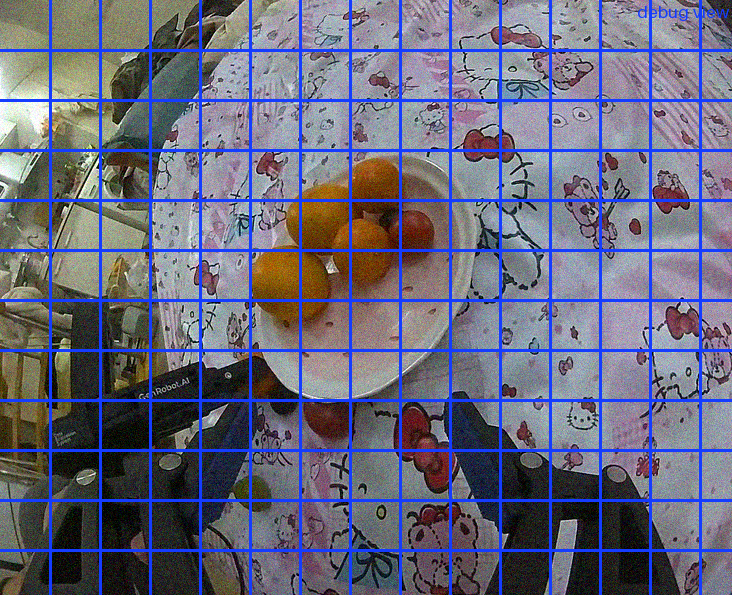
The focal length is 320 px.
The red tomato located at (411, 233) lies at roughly 21 cm from the camera.
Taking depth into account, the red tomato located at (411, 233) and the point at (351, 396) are 11 cm apart.
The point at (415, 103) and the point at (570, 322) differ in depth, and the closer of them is the point at (570, 322).
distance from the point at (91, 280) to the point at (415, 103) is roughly 252 cm
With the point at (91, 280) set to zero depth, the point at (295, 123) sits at -134 cm.
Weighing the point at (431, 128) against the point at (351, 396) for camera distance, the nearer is the point at (351, 396).
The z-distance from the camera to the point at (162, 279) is 44 cm.
